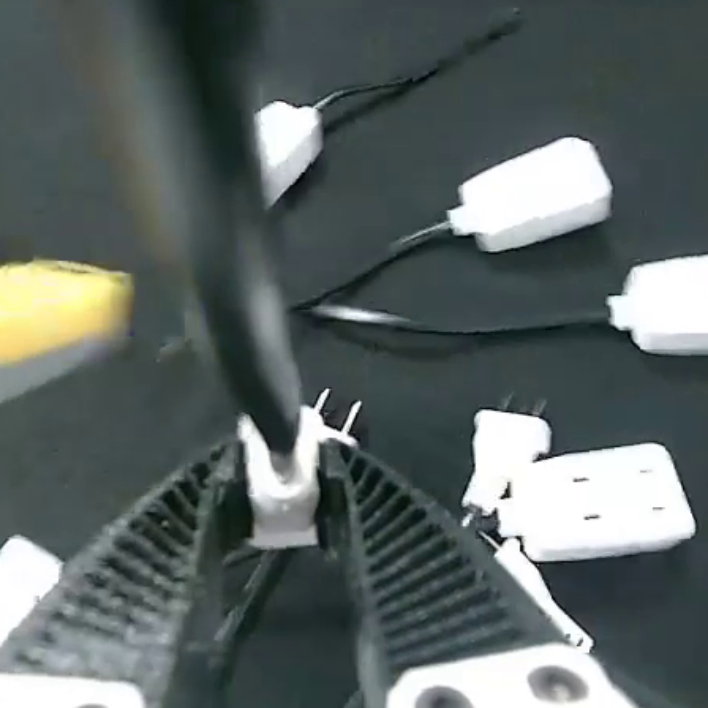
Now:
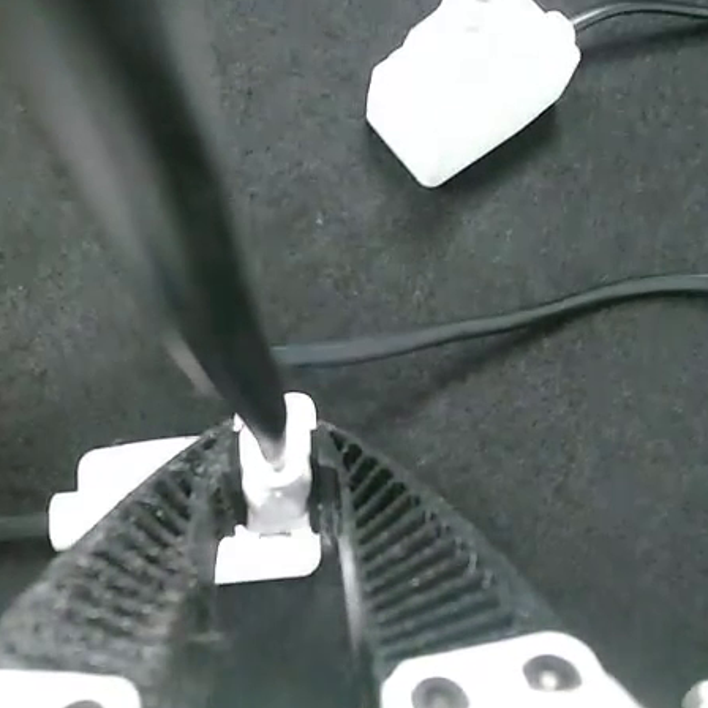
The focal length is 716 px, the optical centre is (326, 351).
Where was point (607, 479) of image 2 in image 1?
[406, 316]
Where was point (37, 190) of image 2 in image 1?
hidden
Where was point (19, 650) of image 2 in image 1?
on the gripper
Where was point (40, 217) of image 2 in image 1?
hidden
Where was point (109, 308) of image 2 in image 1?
hidden
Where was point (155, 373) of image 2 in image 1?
[125, 349]
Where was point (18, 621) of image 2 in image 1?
on the gripper
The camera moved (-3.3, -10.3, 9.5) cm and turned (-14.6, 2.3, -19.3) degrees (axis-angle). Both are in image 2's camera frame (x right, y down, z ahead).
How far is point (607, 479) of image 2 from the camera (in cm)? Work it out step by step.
In image 1: (406, 316)
Lens distortion: small
Corrected for the turn = (406, 316) rotated by (14.6, -2.3, 19.3) degrees = (419, 156)
Disparity in y = 156 - 479 = -323 px
Pixels from centre = 156 - 351 = -195 px
Depth = (focal length × move down - pixels from centre × move ahead) / disparity = (716 × (-10.3) - (-195) × 9.5) / (-323) = (-7374.8 - (-1852.5)) / (-323) = -5522.3 / (-323) = 17.1 cm
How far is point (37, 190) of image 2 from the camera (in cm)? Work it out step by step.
In image 1: hidden, so can't triangulate
Depth by eye ≈ 18.2 cm
